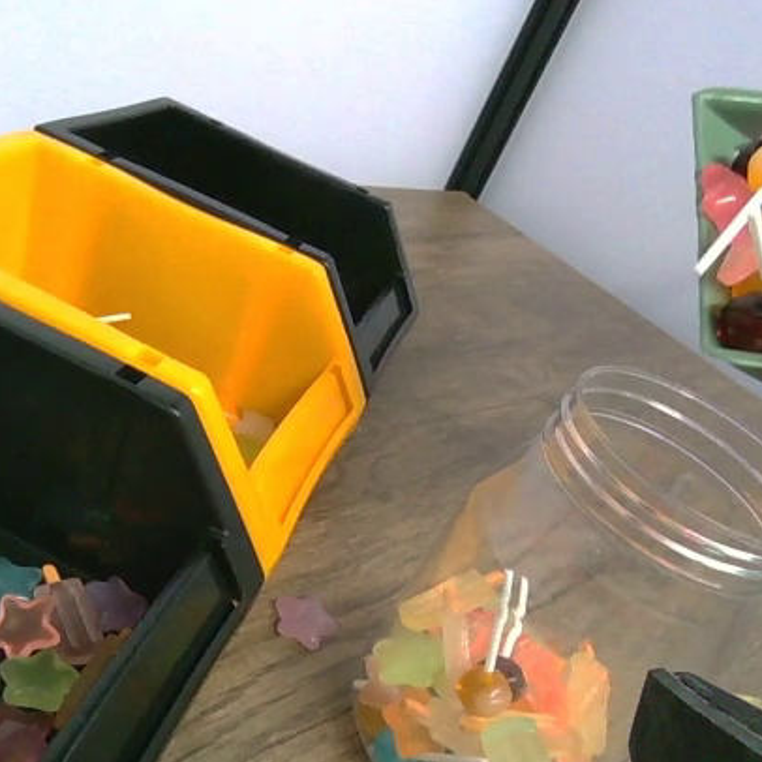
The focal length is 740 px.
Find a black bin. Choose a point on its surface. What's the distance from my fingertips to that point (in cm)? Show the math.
Where the fingertips would meet: pixel (293, 721), depth ≈ 9.5 cm
Black bin: pixel (188, 154), depth ≈ 40.8 cm
Ahead = object depth - fingertip depth = 40.8 - 9.5 = 31.3 cm
Right of the fingertips ≈ -5.7 cm
Down from the fingertips ≈ -20.1 cm
Distance = √(ahead² + right² + down²) = √(31.3² + (-5.7)² + (-20.1)²) = 37.6 cm
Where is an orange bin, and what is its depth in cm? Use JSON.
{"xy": [25, 216], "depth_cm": 31.6}
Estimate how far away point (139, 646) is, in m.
0.178
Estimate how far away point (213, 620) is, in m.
0.204
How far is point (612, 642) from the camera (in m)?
0.167
